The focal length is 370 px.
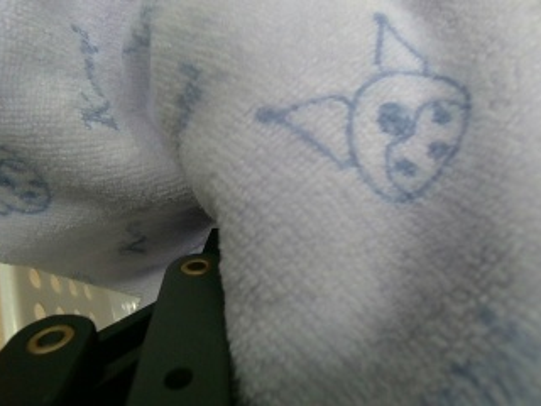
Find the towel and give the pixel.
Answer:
(404, 210)

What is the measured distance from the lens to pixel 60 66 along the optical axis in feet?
0.241

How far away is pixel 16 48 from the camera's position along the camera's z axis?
7.3 centimetres

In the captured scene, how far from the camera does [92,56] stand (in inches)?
2.94

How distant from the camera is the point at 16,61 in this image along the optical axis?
73 mm
